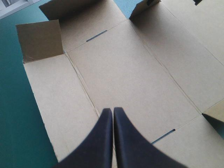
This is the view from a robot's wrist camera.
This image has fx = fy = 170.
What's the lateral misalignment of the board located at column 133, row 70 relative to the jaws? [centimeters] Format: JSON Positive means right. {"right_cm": 5.5}
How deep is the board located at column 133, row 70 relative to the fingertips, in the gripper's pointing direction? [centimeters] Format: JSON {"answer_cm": 28.8}
